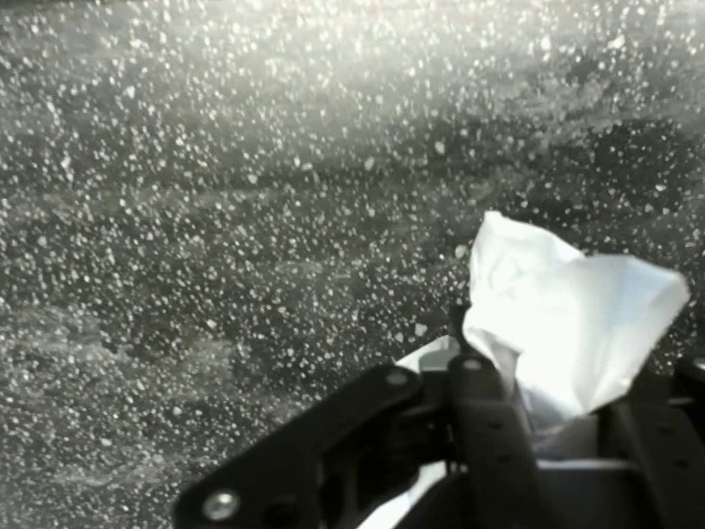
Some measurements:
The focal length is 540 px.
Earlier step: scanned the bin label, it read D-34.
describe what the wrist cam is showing A black gripper at the bottom right has a crumpled white, paper-like piece at its fingers, over a dark surface covered in pale specks.
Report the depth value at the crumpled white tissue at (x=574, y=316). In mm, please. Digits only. 121
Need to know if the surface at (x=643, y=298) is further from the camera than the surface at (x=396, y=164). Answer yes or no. no
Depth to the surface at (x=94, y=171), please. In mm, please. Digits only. 232
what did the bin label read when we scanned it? D-34
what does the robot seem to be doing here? picking up crumpled white material, likely cleanup
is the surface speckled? yes, with lots of pale specks
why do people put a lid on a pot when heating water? It traps heat and steam so the water boils sooner.
